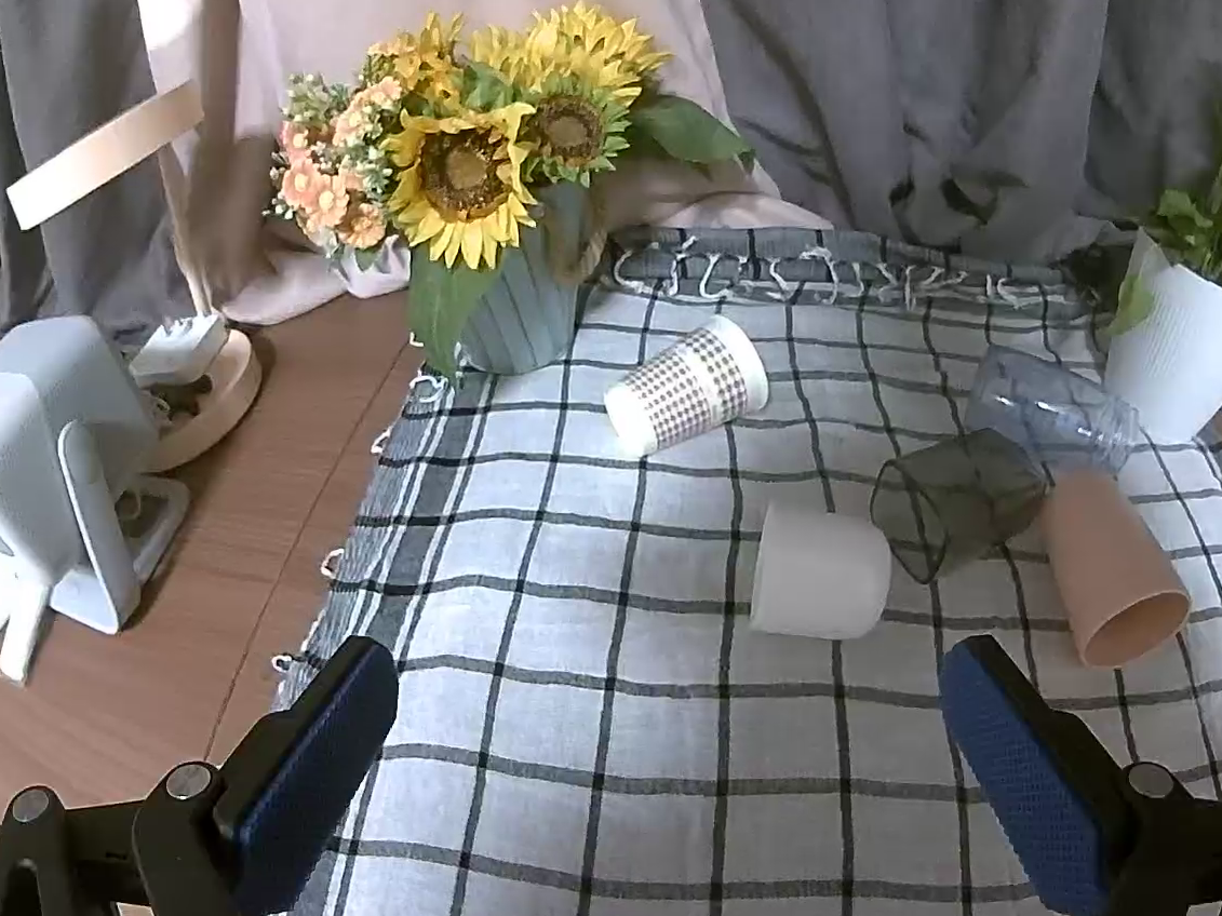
With respect to the houndstooth paper cup near <709, 375>, where is the checked cloth near <649, 847> in depth from the camera: closer or farther?

Closer

Is the measured width of the houndstooth paper cup near <709, 375> above 8.4 centimetres? Answer yes or no.

No

Taking the checked cloth near <649, 847> as the starting point, is the houndstooth paper cup near <709, 375> up or down in the frame?

Up

Considering only the image's vertical axis, to reach the checked cloth near <649, 847>, which way does the plain white cup near <823, 569> need to move?

Down

Give the horizontal direction the plain white cup near <823, 569> has to move in to be centred in the image.

Left

